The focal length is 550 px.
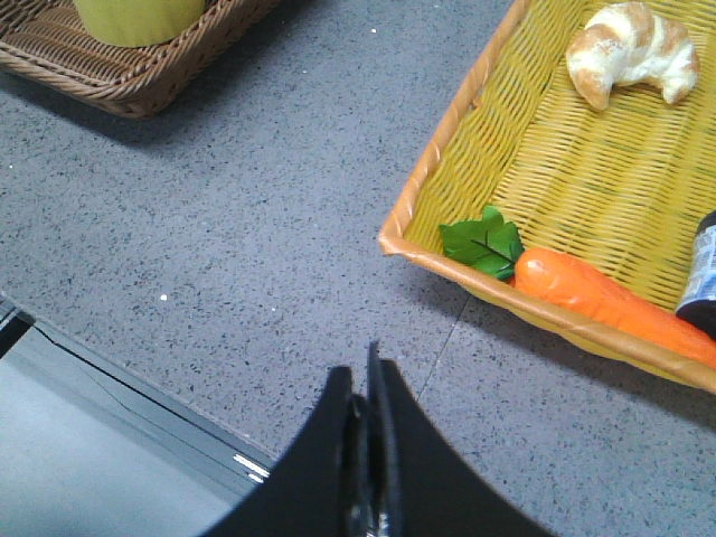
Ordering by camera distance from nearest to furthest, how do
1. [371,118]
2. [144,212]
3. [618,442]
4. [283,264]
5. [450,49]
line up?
[618,442] → [283,264] → [144,212] → [371,118] → [450,49]

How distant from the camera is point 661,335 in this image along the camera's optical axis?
0.307 meters

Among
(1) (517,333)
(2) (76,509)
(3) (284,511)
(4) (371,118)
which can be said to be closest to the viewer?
(3) (284,511)

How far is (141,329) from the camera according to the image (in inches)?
13.86

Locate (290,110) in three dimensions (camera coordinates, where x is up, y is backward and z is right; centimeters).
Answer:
(12.2, -46.2, -5.4)

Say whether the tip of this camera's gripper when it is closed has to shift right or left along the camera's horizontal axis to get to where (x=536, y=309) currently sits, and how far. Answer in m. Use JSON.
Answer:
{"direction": "right", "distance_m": 0.089}

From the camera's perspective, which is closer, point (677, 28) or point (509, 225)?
point (509, 225)

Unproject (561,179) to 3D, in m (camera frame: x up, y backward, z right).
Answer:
(0.056, -0.407, 0.152)

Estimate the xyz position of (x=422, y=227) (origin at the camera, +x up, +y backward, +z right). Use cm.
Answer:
(1.7, -32.9, 4.1)

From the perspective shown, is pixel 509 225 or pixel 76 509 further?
pixel 76 509

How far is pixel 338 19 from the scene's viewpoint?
531 millimetres

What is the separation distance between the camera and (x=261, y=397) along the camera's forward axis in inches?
12.84

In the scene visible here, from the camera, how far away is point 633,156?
1.383 feet

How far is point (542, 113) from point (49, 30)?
17.33 inches

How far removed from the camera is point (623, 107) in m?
0.445

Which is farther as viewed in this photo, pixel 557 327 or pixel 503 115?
pixel 503 115

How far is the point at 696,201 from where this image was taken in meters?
0.395

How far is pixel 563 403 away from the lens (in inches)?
12.72

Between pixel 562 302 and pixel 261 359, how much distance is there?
0.181m

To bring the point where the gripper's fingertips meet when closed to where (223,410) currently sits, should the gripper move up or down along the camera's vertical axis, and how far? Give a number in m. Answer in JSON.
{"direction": "down", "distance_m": 0.058}

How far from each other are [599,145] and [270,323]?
0.283 meters

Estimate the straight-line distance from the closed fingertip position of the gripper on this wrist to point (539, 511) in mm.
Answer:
224

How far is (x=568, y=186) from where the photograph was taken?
0.404 meters

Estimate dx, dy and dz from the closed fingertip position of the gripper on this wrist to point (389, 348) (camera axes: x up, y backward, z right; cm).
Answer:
(-2.6, -22.7, 1.9)

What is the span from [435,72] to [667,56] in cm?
17.9

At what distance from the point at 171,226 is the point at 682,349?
333 mm

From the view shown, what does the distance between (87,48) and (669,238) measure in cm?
49.2
